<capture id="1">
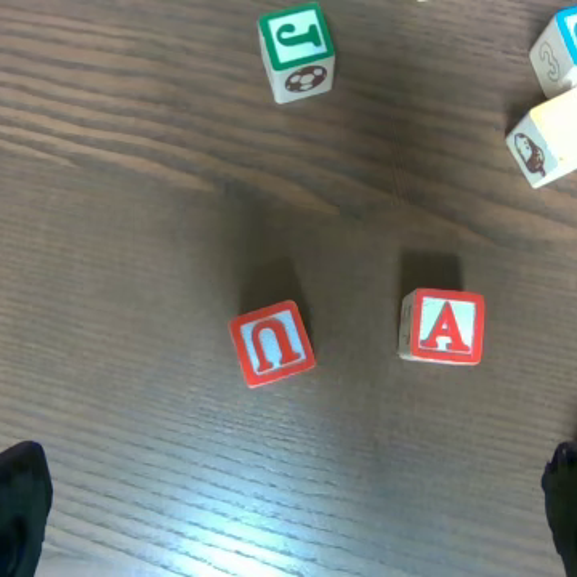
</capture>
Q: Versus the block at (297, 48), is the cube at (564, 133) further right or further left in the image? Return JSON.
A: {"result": "right"}
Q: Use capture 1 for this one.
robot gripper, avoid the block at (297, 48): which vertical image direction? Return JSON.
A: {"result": "down"}
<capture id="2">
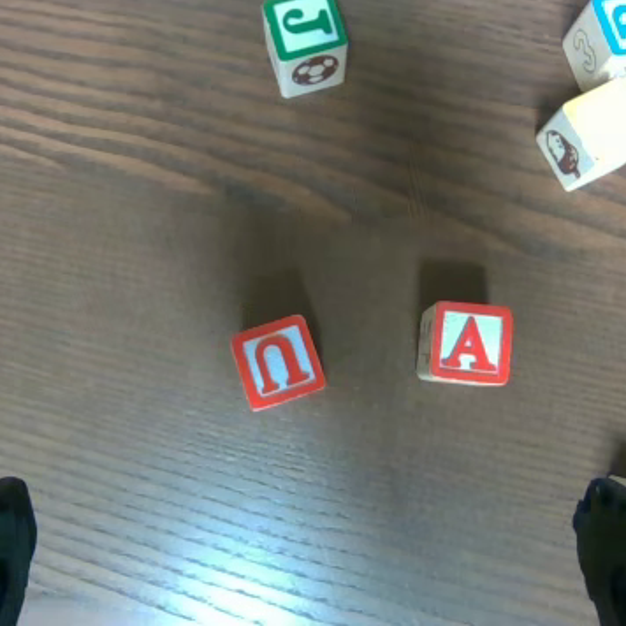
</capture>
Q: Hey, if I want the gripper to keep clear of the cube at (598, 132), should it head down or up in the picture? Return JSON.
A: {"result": "down"}
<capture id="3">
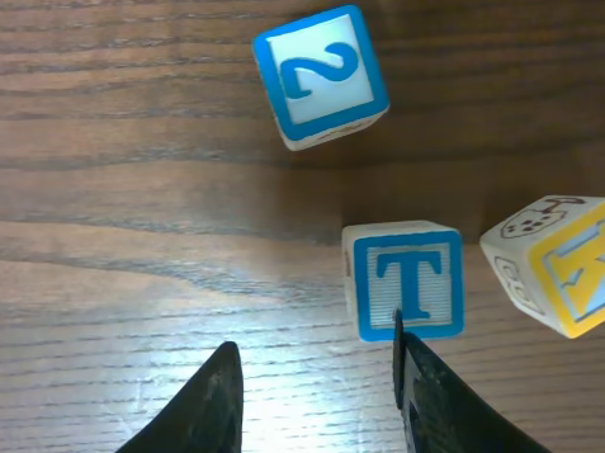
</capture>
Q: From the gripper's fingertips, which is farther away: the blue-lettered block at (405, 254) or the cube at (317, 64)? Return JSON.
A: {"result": "cube"}
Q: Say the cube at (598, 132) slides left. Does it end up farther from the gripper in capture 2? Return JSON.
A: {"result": false}
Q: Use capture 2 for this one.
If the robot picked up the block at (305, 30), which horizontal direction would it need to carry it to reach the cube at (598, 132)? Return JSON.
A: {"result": "right"}
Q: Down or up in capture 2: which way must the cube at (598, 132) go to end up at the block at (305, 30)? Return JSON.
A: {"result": "up"}
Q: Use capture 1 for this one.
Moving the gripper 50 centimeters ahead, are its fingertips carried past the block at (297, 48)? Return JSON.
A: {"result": true}
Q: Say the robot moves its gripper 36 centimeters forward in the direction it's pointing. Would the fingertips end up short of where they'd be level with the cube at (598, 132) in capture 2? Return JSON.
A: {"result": false}
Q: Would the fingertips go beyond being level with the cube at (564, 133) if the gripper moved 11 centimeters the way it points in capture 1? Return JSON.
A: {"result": false}
